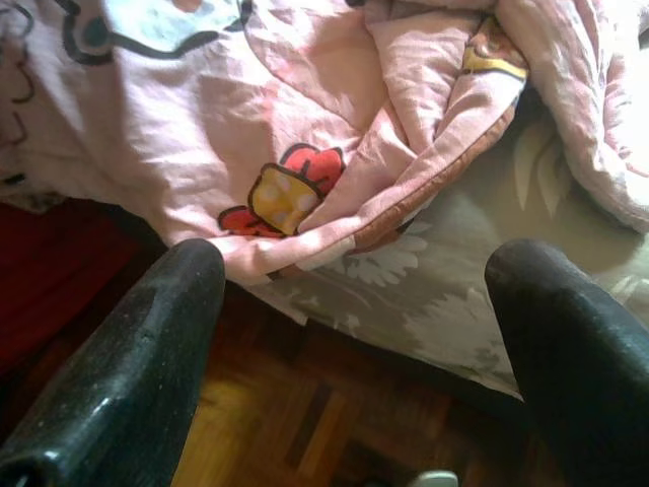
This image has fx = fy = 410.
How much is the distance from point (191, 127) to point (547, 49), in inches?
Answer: approx 9.9 in
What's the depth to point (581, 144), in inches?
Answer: Maybe 10.4 in.
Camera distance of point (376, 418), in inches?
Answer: Maybe 24.8 in.
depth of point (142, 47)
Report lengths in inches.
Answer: Looks like 12.1 in.
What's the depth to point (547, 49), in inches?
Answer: Estimated at 10.2 in.
